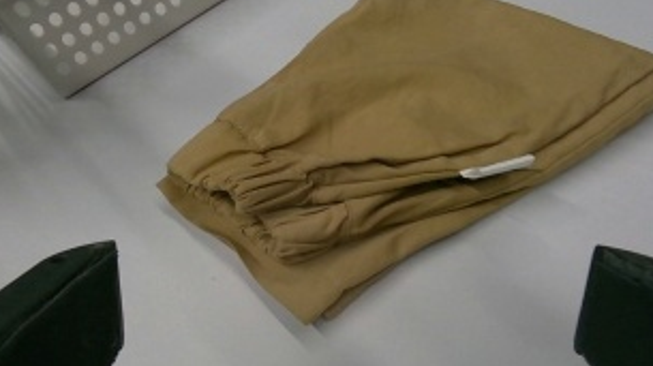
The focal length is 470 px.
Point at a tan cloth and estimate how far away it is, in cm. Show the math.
Pixel: (444, 84)
Edges: (234, 244), (555, 20)
Span in pixels = sqrt((555 - 234)^2 + (244 - 20)^2) = 391 px
Physical span: about 21.4 cm
Depth = focal length * physical span / span in pixels = 470 * 21.4 / 391 = 25.7 cm
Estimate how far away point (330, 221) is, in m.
0.206
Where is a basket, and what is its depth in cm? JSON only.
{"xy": [82, 13], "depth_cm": 33.5}
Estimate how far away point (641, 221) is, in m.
0.197
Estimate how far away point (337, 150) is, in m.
0.240
